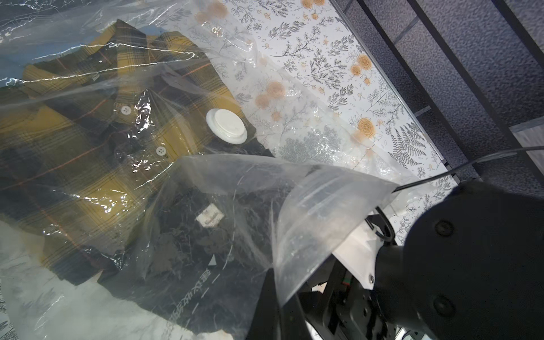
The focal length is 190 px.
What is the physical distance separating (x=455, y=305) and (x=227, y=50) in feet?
1.451

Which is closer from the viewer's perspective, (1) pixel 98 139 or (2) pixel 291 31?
(1) pixel 98 139

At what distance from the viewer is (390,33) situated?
1.654 feet

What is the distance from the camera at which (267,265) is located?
25.1 centimetres

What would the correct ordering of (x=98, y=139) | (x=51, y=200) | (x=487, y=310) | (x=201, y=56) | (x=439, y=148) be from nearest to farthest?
(x=487, y=310), (x=51, y=200), (x=98, y=139), (x=201, y=56), (x=439, y=148)

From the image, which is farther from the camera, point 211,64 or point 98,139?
point 211,64

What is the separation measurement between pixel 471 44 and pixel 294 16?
1.238 feet

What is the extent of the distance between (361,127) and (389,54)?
26.0cm

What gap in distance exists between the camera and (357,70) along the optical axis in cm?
46.6

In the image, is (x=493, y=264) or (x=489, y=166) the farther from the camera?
(x=489, y=166)

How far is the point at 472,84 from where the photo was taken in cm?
42.2

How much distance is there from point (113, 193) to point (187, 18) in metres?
0.337

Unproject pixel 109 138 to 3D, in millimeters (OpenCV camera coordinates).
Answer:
(-196, -33, 227)

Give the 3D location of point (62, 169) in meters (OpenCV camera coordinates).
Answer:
(-0.223, 0.001, 0.200)

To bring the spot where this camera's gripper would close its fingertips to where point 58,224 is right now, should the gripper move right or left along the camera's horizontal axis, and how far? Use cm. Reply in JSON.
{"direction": "left", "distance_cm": 22.1}

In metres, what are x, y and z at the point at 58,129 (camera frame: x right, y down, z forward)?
(-0.234, -0.040, 0.206)

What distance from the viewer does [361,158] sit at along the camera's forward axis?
1.344 feet

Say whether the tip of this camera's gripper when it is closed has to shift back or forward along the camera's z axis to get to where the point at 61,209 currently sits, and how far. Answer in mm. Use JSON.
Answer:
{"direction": "forward", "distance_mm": 102}

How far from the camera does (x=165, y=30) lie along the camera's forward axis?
35.3 cm

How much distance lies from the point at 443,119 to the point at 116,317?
75.5 centimetres

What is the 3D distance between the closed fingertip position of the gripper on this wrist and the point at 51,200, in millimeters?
249

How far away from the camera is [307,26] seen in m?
0.455

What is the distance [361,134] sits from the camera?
42.5 centimetres

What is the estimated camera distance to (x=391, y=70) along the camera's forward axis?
0.538 metres

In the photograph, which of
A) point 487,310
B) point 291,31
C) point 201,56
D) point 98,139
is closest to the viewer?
point 487,310

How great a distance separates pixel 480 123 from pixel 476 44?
6.37 inches

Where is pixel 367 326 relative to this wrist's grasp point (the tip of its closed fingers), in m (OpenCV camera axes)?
(0.068, 0.058, 0.045)
